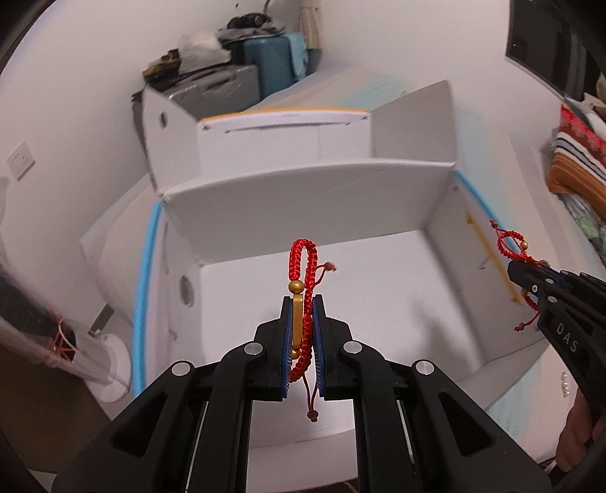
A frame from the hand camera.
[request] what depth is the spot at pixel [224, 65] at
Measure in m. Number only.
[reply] 0.632
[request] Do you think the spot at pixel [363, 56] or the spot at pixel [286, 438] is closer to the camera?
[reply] spot at pixel [286, 438]
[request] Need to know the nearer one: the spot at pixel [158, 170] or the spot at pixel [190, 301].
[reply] spot at pixel [158, 170]
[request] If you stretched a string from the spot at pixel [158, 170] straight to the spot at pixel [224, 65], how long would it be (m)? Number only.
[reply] 0.767
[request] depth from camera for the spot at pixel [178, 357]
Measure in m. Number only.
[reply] 0.159
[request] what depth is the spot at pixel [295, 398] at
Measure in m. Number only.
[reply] 0.193
